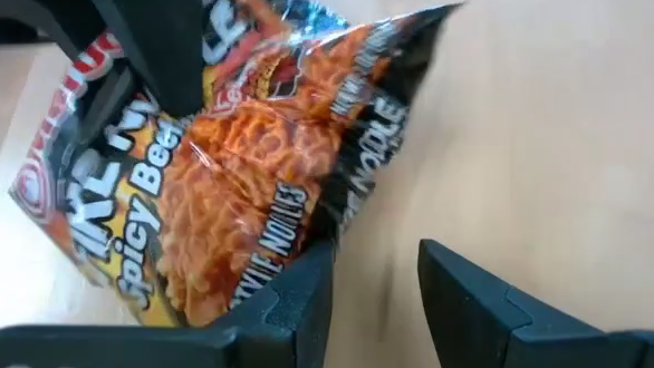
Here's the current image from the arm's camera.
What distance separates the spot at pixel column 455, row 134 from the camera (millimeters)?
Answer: The spot at pixel column 455, row 134 sits 130 mm from the camera.
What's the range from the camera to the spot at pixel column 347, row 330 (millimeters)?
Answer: Relative to the camera, the spot at pixel column 347, row 330 sits at a depth of 121 mm.
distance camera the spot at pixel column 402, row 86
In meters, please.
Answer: Relative to the camera, the spot at pixel column 402, row 86 sits at a depth of 0.108 m.
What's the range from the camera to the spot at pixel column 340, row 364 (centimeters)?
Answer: The spot at pixel column 340, row 364 lies at roughly 11.8 cm from the camera.
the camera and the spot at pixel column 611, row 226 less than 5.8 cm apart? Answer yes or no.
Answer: no
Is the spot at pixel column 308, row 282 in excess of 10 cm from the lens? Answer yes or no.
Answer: no
